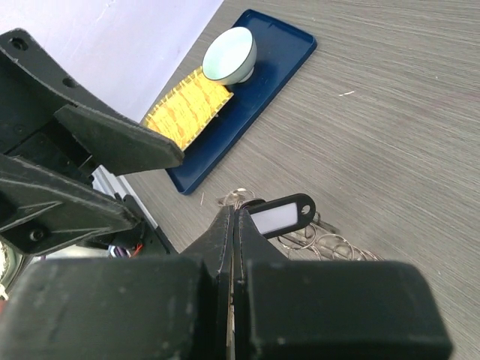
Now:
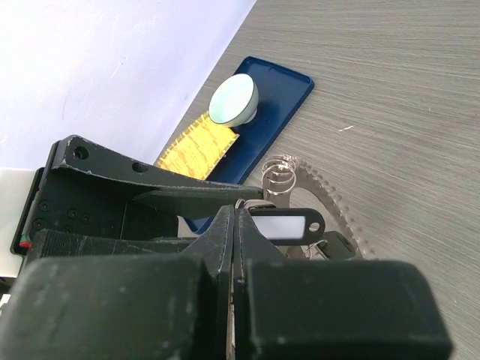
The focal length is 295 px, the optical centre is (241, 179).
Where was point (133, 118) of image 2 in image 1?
[121, 69]
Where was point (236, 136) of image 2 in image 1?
[230, 94]
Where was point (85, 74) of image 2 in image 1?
[67, 14]
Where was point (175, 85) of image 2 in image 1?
[167, 37]
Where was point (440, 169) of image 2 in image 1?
[440, 142]
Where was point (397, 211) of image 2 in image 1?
[391, 181]
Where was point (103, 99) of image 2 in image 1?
[88, 45]
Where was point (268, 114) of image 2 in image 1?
[265, 74]
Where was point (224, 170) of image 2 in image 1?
[215, 131]
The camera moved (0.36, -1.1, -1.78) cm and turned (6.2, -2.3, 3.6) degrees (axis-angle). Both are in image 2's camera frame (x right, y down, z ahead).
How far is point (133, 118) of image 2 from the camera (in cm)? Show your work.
Match in image 1: (121, 69)
Lens distortion: small
With the camera's turn undone = (121, 69) rotated by (-6.2, 2.3, -3.6) degrees = (133, 112)
Shift in y = 112 - 118 = -6 px, too small to triangulate
Estimated depth ~ 73.1 cm
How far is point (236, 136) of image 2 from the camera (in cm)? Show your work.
Match in image 1: (230, 94)
Lens distortion: small
With the camera's turn undone = (230, 94) rotated by (-6.2, 2.3, -3.6) degrees = (238, 128)
Shift in y = 128 - 136 = -8 px, too small to triangulate
Estimated depth ~ 55.6 cm
